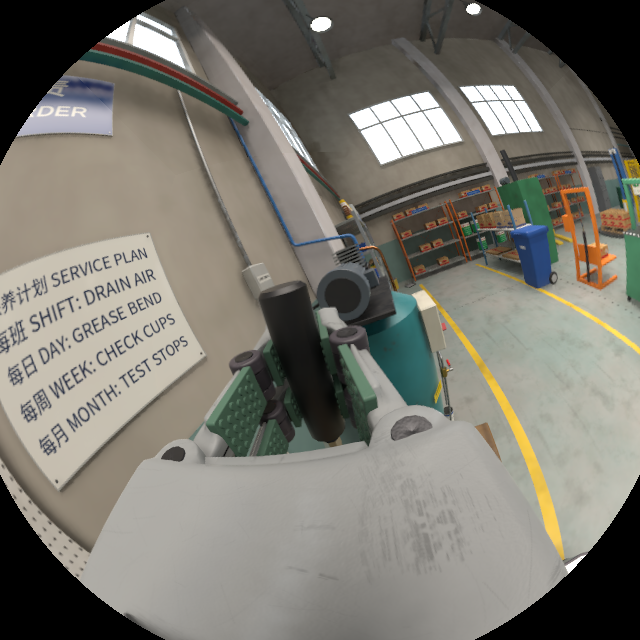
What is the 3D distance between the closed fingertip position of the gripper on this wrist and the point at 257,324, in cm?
76.4

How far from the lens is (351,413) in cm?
9.5

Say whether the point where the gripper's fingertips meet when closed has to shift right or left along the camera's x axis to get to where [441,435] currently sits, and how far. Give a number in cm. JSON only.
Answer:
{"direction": "right", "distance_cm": 2.7}

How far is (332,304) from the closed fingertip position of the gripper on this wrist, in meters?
0.616

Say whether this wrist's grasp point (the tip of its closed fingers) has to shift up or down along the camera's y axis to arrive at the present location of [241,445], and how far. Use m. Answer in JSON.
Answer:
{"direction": "down", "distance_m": 0.017}

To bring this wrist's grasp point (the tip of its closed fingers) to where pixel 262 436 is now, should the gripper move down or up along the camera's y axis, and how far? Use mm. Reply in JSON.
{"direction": "down", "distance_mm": 26}

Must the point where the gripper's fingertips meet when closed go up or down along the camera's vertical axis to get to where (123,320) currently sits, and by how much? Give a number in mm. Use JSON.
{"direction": "up", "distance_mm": 24}

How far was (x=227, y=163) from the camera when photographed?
963 millimetres

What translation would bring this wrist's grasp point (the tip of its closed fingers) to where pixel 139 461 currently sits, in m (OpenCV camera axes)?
(-0.390, 0.285, 0.148)

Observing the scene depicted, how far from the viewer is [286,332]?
3.44 inches

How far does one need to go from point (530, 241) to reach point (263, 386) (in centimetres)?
344.5

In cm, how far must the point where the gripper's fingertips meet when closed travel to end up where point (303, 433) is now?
87.2

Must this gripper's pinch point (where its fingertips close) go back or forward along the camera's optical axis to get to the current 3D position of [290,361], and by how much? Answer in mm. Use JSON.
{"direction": "back", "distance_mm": 34}

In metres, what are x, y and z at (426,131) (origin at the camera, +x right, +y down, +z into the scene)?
(3.009, -5.327, 3.834)

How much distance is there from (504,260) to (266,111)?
17.076 ft

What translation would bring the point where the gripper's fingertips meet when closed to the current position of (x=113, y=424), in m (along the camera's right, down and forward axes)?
(-0.425, 0.193, 0.131)

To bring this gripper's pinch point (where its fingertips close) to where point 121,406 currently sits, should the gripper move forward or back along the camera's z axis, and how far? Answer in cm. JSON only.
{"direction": "forward", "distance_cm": 16.5}

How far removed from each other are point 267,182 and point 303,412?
1.595 metres

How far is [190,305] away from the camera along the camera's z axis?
1.881 ft

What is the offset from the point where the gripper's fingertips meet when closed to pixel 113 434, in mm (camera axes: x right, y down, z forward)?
(-422, 212, 121)
